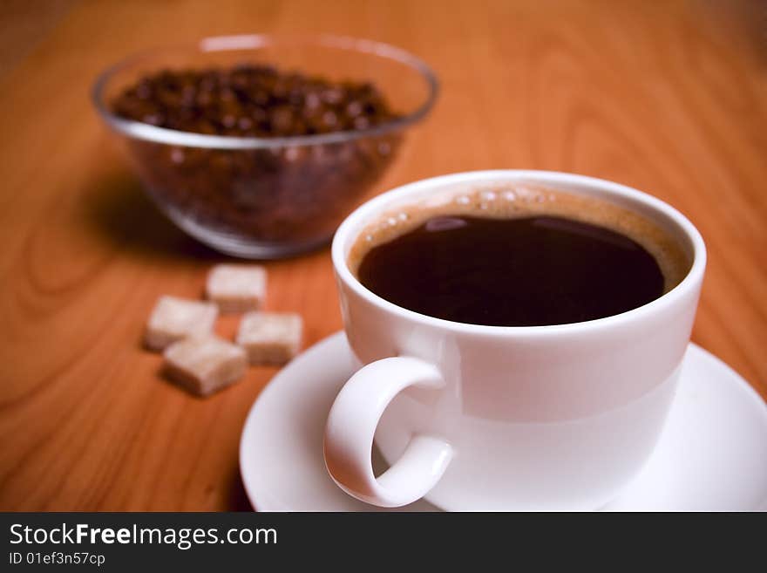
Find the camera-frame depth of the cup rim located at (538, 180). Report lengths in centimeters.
That's 34.0 cm.
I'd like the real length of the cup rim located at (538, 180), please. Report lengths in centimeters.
9.4 cm, roughly.
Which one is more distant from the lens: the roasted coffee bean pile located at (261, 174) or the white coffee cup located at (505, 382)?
Looks like the roasted coffee bean pile.
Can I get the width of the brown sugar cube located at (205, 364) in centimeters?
Maybe 1.8 cm.
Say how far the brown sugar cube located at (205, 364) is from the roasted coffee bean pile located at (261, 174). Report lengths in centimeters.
About 7.8 cm, straight-line.
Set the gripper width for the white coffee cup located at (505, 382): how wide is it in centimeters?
Around 8.8 cm, I'd say.
